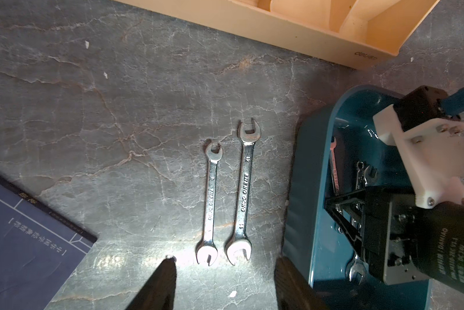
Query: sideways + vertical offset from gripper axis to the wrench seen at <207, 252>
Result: It's 1.9 cm left and 9.3 cm down.
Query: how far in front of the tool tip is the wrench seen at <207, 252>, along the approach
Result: Around 8.1 cm forward.
